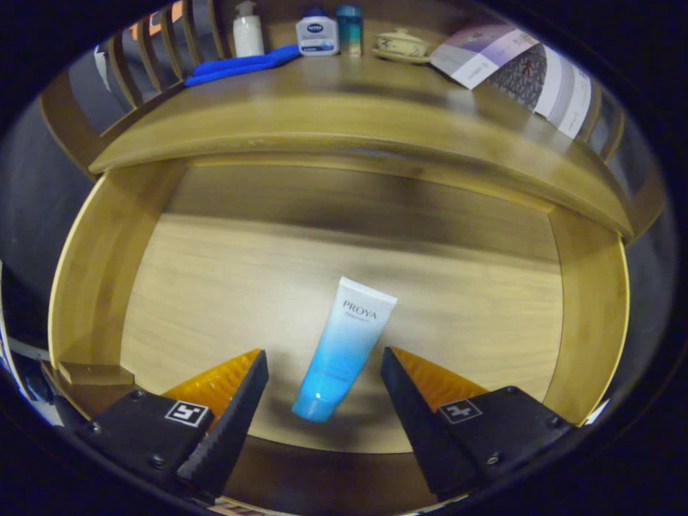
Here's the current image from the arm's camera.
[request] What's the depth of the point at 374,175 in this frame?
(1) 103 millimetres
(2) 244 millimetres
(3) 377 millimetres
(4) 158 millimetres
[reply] (2)
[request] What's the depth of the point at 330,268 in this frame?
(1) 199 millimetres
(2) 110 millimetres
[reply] (1)
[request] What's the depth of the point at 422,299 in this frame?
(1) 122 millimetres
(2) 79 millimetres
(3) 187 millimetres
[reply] (3)
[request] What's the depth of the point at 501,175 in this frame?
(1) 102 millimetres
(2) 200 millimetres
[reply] (1)
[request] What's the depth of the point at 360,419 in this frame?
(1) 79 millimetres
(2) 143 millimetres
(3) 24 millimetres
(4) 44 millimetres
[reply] (2)
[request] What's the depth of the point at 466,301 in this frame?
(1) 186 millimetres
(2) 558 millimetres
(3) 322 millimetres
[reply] (1)
